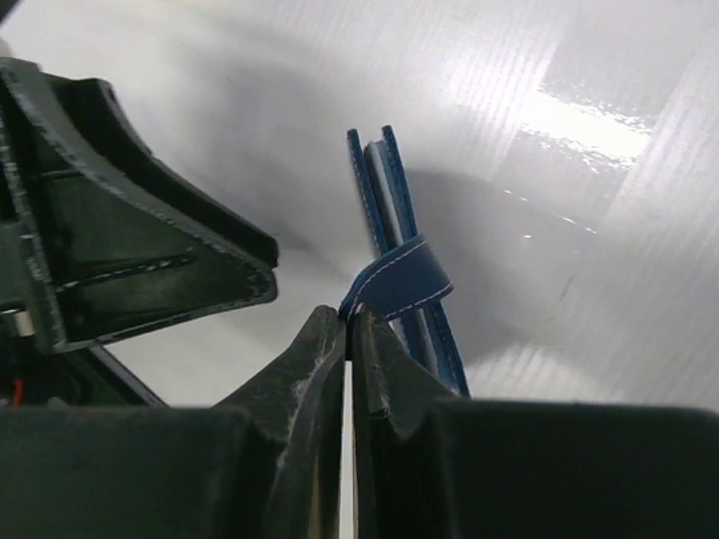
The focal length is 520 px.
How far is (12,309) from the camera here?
17.2 centimetres

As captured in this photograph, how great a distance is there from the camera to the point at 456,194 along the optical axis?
23.4cm

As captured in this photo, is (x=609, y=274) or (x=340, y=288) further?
(x=340, y=288)

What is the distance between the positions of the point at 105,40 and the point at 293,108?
15.2 centimetres

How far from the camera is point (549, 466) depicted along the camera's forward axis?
0.100 feet

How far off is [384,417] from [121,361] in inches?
12.70

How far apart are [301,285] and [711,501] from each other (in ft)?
0.828

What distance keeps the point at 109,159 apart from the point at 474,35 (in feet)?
0.545

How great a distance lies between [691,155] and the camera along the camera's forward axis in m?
0.193

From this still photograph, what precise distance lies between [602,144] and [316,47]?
5.64 inches

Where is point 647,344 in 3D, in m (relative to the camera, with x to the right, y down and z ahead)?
(0.115, 0.030, 0.207)

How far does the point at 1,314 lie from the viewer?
17.3cm

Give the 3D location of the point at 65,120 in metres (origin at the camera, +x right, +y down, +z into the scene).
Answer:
(-0.095, -0.049, 0.167)

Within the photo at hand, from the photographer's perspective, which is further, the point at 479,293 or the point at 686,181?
the point at 479,293

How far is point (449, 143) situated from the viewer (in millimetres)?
233

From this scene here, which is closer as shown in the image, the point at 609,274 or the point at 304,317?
the point at 609,274

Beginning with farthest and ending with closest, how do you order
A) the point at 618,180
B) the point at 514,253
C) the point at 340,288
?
the point at 340,288 > the point at 514,253 > the point at 618,180

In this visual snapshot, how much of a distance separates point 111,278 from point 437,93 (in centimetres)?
15.6

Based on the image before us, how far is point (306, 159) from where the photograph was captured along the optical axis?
0.266 meters

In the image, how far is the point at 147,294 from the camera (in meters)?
0.188

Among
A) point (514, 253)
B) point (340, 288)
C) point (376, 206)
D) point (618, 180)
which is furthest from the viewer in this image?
point (340, 288)

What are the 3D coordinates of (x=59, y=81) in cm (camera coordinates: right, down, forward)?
(-12.2, -7.7, 20.9)

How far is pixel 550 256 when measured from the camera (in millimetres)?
219
